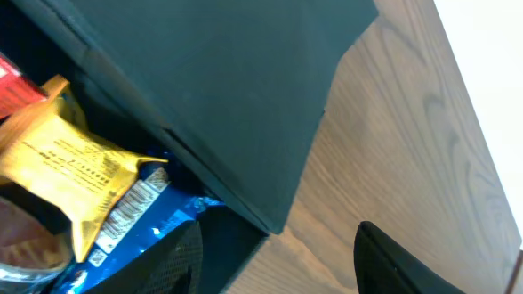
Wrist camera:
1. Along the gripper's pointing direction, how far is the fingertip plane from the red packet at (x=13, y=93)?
0.041 metres in the pointing direction.
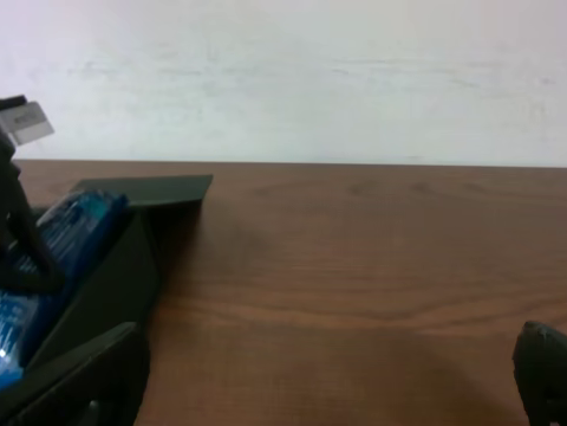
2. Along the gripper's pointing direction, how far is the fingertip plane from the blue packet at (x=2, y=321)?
0.096 metres in the pointing direction.
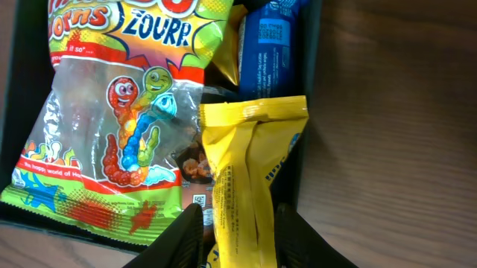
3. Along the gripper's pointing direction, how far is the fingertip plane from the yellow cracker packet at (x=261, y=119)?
0.049 metres in the pointing direction.
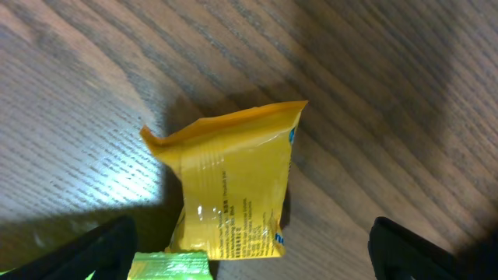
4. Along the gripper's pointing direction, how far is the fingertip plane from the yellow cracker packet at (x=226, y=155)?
0.006 metres in the pointing direction.
